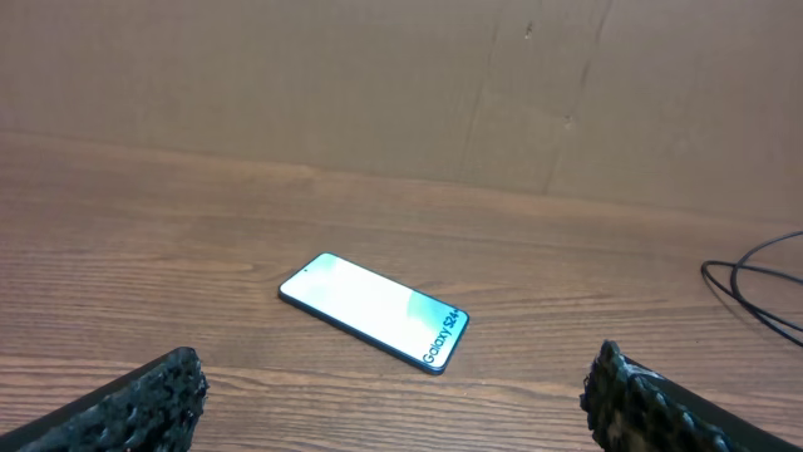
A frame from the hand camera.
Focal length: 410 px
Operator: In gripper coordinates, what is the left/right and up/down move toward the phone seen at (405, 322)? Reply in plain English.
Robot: To line the gripper up with the phone seen at (405, 322) in its own frame, it should move 0.3 cm right and 15.0 cm down.
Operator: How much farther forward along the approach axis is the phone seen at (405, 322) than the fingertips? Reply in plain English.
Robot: Projected onto the approach axis, the distance from the fingertips to the phone seen at (405, 322) comes to 20.1 cm.
